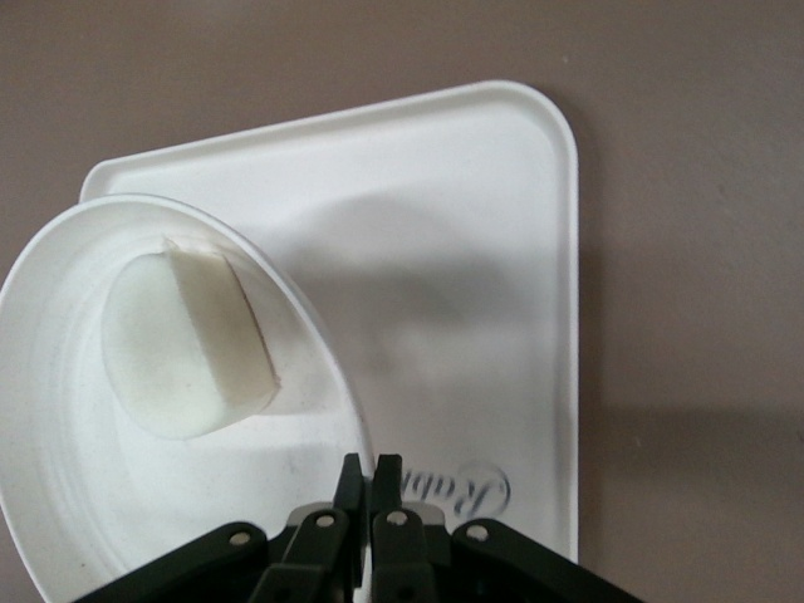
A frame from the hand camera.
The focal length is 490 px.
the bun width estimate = 63 mm
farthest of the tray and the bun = the tray
